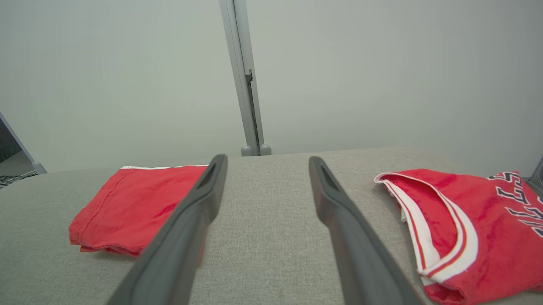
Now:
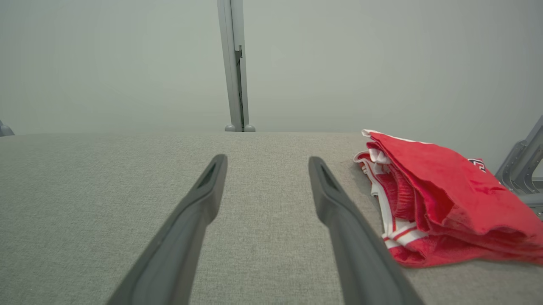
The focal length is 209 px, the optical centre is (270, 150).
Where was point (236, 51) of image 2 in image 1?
[246, 75]
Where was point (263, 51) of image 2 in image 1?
[273, 72]
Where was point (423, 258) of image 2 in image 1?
[464, 298]
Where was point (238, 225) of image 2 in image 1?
[263, 266]
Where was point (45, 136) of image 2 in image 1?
[73, 173]
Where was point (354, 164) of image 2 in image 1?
[378, 187]
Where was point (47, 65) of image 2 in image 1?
[72, 103]
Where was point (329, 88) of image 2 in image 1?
[342, 102]
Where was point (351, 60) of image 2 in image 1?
[362, 72]
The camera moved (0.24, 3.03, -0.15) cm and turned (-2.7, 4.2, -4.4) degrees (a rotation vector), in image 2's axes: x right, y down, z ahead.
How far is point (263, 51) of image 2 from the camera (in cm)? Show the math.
In image 1: (273, 72)
Lens distortion: small
Corrected for the turn = (273, 72) rotated by (2.7, -4.2, 4.4) degrees = (264, 60)
Disparity in y = 60 − 51 = 9 px, too small to triangulate
Depth ≈ 62.3 cm
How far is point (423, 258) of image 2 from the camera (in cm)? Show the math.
In image 1: (464, 298)
Lens distortion: too large to triangulate
Depth ≈ 18.5 cm
